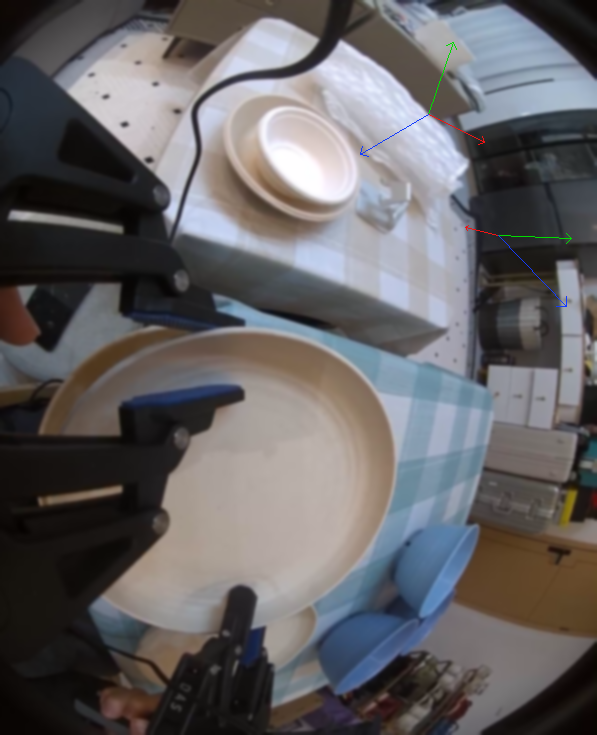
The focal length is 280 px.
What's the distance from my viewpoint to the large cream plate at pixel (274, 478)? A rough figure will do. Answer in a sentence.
From where the picture was taken, the large cream plate at pixel (274, 478) is about 7 inches away.

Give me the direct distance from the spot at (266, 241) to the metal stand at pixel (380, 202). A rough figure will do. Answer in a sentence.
The spot at (266, 241) and the metal stand at pixel (380, 202) are 9 inches apart.

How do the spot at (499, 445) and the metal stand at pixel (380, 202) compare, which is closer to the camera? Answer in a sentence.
In the depth comparison of the spot at (499, 445) and the metal stand at pixel (380, 202), the closer one is the metal stand at pixel (380, 202).

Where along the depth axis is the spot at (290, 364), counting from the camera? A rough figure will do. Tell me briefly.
The depth of the spot at (290, 364) is 6 inches.

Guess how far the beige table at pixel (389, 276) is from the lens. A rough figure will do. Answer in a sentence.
The distance between the camera and the beige table at pixel (389, 276) comes out to 20 inches.

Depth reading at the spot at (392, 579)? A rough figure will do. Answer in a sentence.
From the look of it, the spot at (392, 579) is 16 inches from the camera.

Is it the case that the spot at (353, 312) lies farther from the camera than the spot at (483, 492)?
no

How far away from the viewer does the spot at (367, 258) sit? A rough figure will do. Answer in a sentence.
Measured from the camera, the spot at (367, 258) is 18 inches away.

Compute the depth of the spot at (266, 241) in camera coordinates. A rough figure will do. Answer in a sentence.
The distance from the camera to the spot at (266, 241) is 14 inches.

